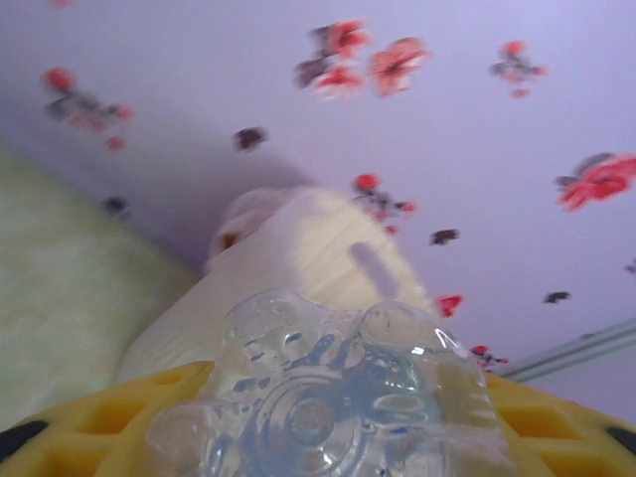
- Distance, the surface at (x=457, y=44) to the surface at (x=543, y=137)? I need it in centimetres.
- 17.8 centimetres
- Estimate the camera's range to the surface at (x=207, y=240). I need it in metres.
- 0.622 metres
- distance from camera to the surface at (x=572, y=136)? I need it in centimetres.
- 50.8 centimetres
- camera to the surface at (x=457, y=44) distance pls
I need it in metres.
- 0.441 metres
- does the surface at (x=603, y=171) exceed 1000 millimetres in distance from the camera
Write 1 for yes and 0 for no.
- 0
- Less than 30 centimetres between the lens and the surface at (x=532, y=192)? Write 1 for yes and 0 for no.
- 0
